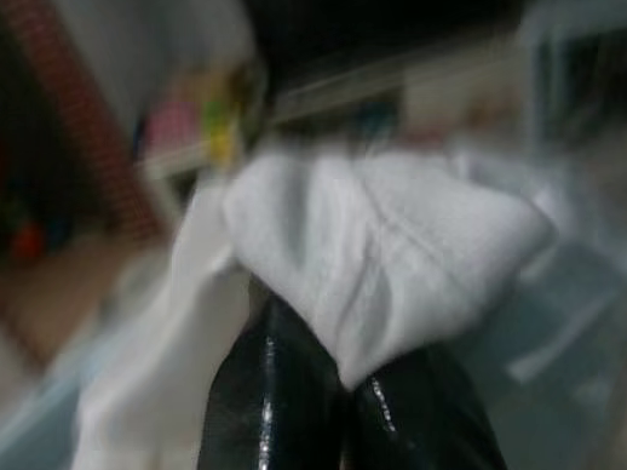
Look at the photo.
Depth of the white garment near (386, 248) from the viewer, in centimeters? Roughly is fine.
7 centimeters.

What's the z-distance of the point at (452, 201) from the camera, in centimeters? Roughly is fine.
8 centimeters.

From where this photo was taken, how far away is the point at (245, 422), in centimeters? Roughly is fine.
6 centimeters.

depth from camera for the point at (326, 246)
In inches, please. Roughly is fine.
3 inches.

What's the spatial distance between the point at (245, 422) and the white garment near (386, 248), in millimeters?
29 millimeters.

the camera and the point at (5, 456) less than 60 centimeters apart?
Yep.

